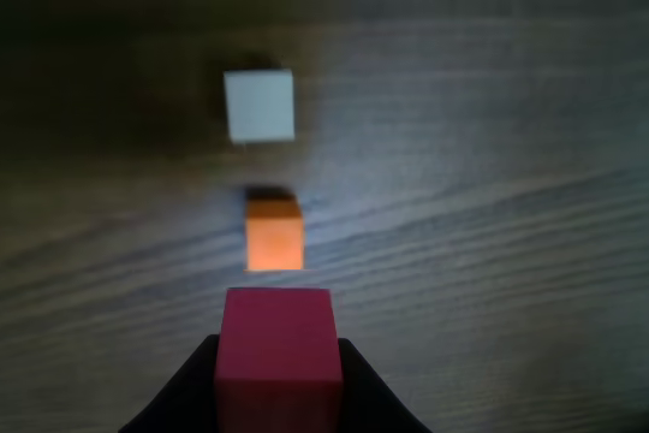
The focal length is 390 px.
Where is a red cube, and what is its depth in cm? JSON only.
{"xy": [277, 371], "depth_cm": 7.7}
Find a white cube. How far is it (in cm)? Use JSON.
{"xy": [258, 89], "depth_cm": 15.8}
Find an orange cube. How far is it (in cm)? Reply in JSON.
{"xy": [274, 215], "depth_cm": 17.5}
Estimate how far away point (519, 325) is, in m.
0.232
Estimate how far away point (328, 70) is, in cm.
17.4
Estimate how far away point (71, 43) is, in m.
0.163
